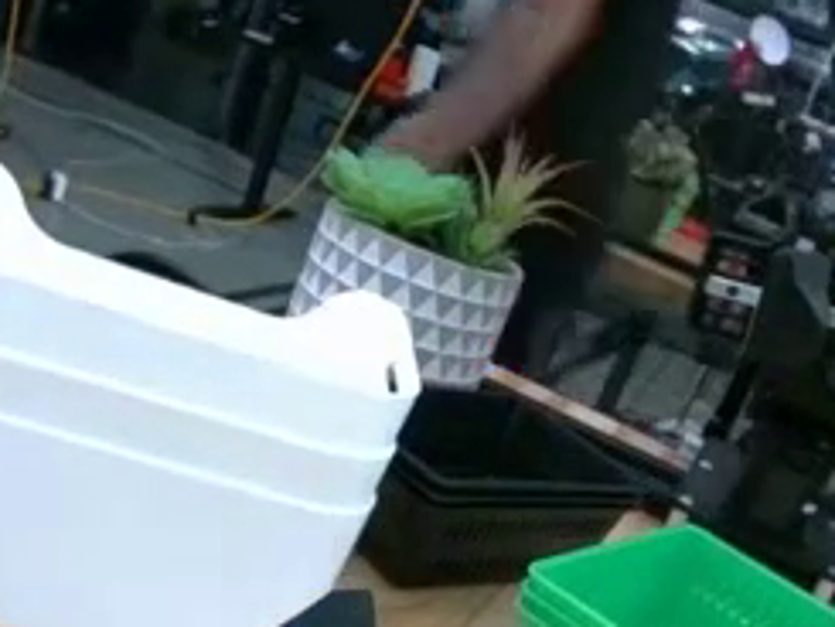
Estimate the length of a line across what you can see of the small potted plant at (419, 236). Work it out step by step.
Actual span ≈ 12.6 cm
Edge pixels: (330, 194), (518, 282)
Span in the image = √((518 - 330)² + (282 - 194)²) = 208 px
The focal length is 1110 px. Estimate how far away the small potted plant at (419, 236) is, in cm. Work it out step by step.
Distance = focal length × actual span / span in the image = 1110 × 12.6 / 208 = 67.2 cm
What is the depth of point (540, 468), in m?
0.645
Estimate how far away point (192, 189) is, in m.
4.648
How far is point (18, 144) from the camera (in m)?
4.414
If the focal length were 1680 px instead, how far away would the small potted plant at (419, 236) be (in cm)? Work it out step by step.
Distance = focal length × actual span / span in the image = 1680 × 12.6 / 208 = 101.8 cm
